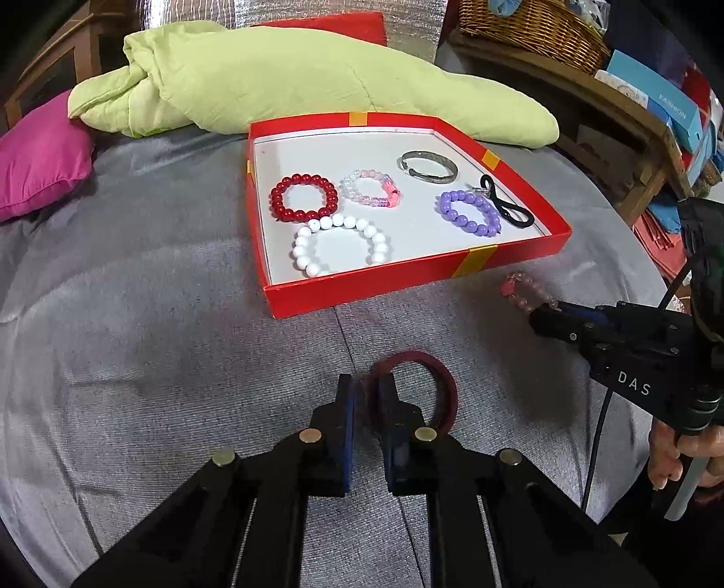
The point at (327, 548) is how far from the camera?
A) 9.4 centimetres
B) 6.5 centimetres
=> A
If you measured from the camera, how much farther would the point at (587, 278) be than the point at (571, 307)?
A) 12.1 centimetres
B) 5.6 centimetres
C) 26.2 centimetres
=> B
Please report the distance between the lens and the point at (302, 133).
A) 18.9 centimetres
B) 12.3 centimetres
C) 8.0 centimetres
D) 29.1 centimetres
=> D
